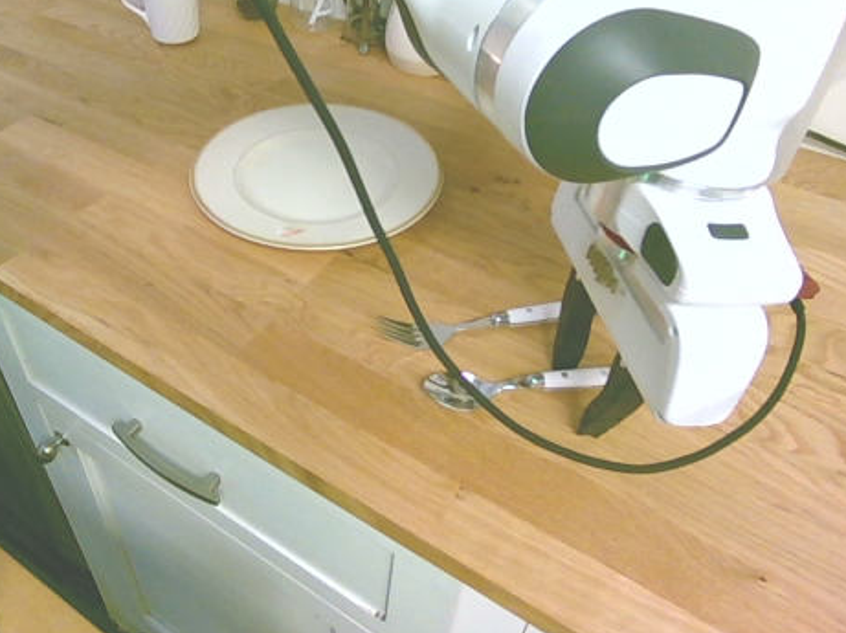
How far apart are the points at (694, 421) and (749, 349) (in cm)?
5.0
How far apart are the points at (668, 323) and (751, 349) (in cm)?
4.0
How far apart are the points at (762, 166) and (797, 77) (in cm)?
5.1
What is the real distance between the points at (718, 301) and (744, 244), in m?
0.034
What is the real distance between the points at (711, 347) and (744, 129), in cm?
10.9
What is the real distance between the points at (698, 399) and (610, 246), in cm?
11.1
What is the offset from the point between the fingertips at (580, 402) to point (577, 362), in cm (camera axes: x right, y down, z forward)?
0.3, -2.6, 1.7
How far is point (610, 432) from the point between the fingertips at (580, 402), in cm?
4.3
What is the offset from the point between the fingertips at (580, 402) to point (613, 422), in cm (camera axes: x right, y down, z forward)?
0.4, 0.0, -5.1
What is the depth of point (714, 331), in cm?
36.2
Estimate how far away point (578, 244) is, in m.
0.497
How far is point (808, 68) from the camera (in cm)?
33.3
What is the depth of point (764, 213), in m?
0.379
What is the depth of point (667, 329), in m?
0.394
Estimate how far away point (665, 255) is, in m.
0.367
